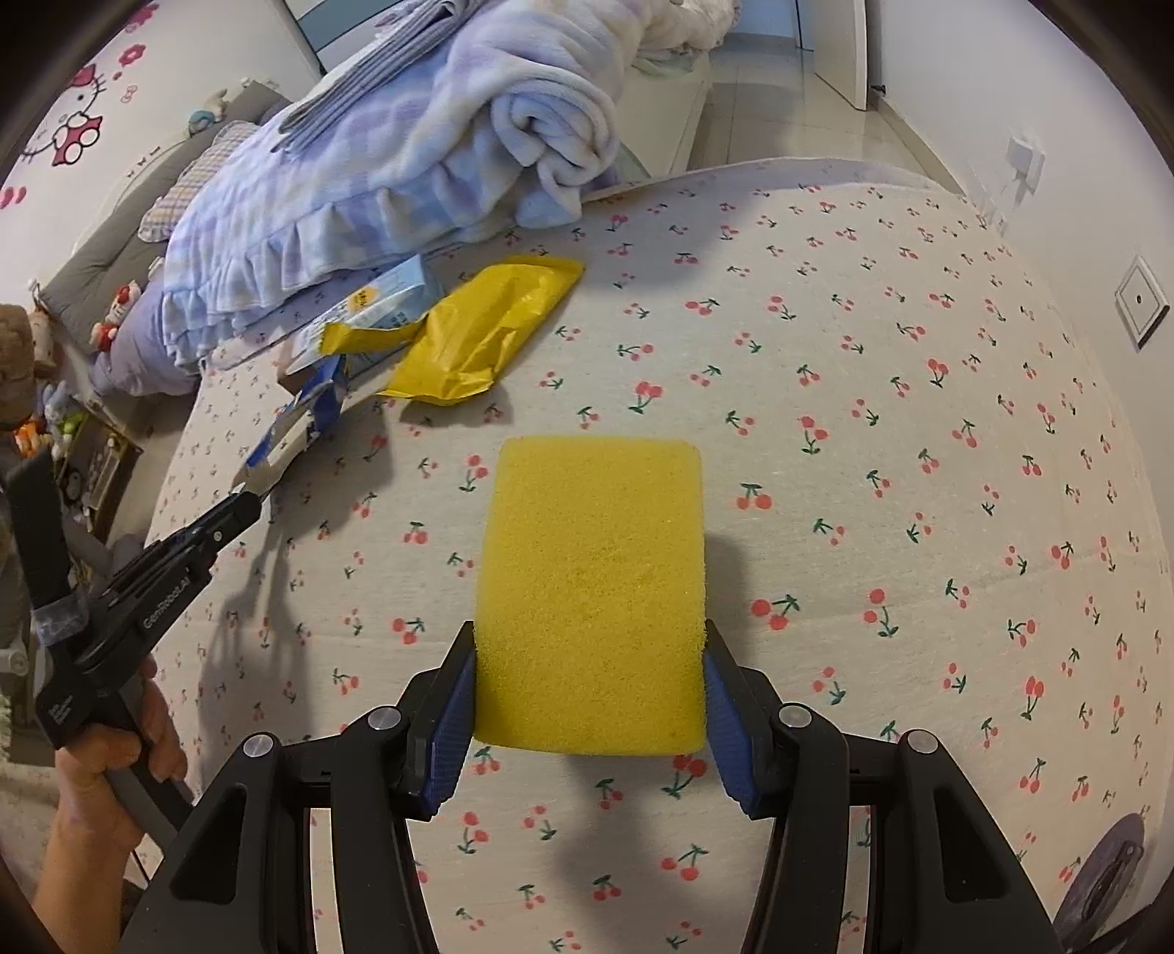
the blue box depth value:
0.235 meters
the yellow sponge width across:
0.058 meters
camera depth of the yellow sponge:
0.110 meters
